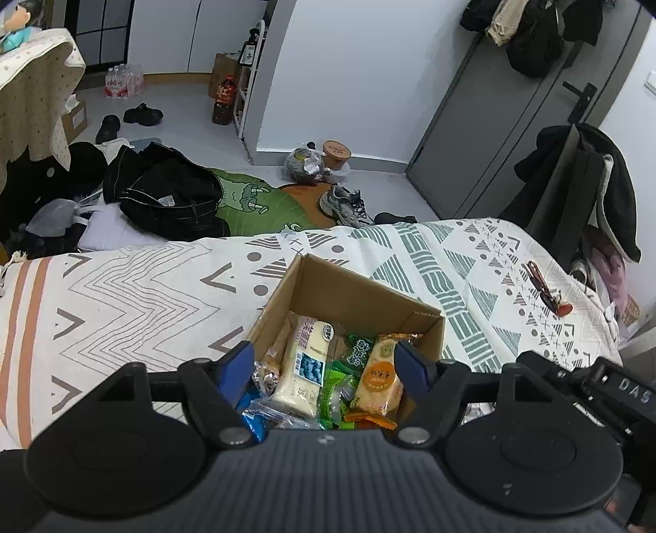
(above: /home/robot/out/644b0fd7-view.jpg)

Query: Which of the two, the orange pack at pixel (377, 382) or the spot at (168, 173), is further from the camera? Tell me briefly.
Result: The spot at (168, 173) is the more distant one.
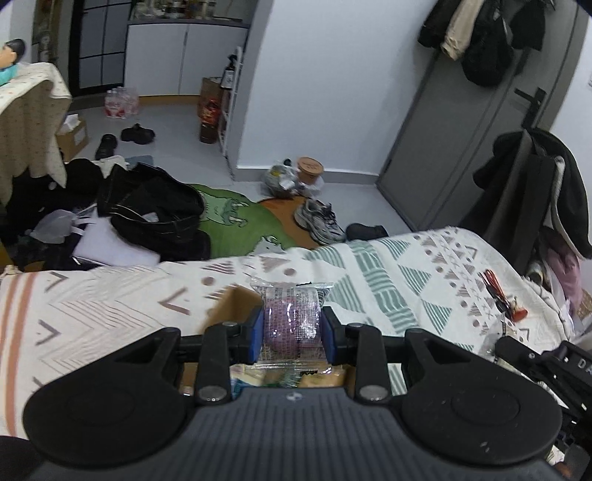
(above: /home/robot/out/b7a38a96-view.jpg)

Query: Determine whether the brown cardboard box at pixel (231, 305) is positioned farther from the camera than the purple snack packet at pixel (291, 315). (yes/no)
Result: Yes
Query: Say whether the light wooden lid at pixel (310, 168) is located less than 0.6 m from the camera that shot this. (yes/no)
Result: No
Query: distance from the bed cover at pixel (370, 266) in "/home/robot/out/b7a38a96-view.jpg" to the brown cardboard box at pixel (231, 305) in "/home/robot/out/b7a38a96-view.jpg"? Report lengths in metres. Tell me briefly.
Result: ~0.274 m
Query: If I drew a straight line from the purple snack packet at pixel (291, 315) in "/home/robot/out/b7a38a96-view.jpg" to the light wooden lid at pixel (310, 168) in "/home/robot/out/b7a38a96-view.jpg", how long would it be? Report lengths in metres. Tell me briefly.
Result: About 1.219 m.
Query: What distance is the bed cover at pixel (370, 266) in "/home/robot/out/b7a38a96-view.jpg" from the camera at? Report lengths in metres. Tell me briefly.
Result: 0.460 m or so.
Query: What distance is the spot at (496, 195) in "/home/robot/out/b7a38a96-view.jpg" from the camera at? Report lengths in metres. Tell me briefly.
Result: I'd estimate 0.691 m.
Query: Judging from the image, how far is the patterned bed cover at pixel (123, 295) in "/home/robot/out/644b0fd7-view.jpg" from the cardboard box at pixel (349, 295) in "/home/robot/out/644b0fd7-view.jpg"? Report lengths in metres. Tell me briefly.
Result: Looks like 0.247 m.
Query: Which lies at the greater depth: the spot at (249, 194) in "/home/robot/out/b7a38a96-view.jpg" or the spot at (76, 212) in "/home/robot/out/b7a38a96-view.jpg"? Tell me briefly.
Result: The spot at (249, 194) in "/home/robot/out/b7a38a96-view.jpg" is the farther one.
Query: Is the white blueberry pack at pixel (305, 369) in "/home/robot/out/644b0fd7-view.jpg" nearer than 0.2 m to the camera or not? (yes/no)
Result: No
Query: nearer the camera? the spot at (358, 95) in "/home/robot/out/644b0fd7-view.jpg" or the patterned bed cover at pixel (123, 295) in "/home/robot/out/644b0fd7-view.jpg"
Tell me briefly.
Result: The patterned bed cover at pixel (123, 295) in "/home/robot/out/644b0fd7-view.jpg" is closer.
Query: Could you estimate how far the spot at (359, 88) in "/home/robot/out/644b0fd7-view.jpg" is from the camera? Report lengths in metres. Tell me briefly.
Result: Estimated at 1.175 m.
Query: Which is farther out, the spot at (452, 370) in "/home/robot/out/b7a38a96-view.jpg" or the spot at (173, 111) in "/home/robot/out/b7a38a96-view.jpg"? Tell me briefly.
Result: The spot at (173, 111) in "/home/robot/out/b7a38a96-view.jpg" sits farther back.
